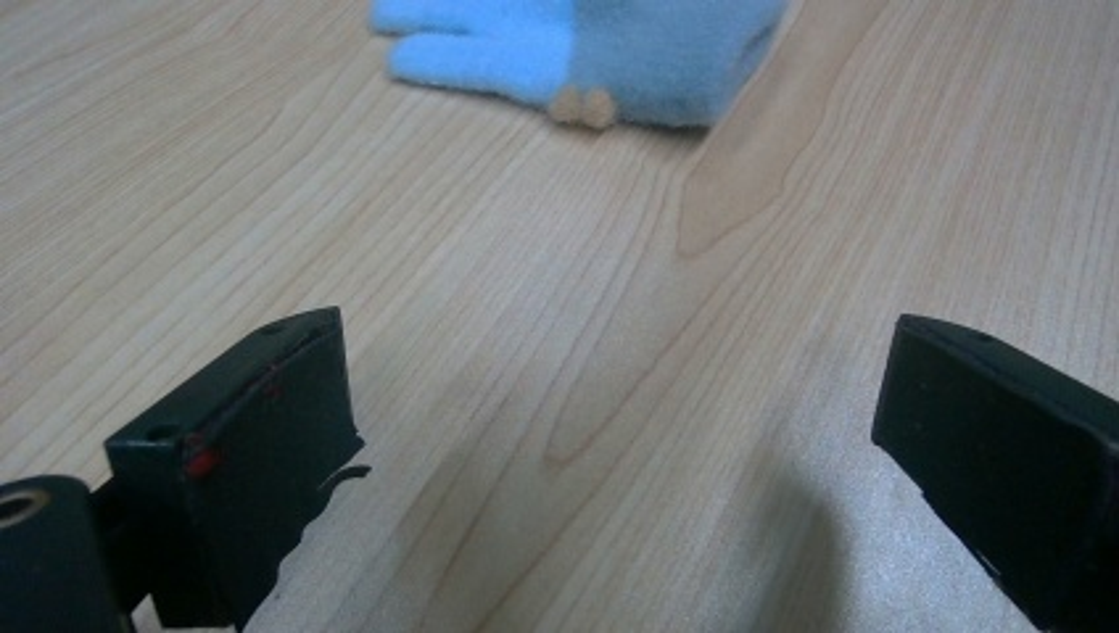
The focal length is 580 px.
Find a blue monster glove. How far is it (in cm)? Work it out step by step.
Pixel: (600, 59)
Edge pixels: (389, 63), (756, 63)
Size in pixels = 756 - 389 = 367 px
Actual size: about 10.9 cm
Distance = focal length * actual size / size in pixels = 580 * 10.9 / 367 = 17.2 cm
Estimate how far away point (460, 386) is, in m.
0.123
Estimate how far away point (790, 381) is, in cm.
12.0
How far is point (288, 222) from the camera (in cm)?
15.0
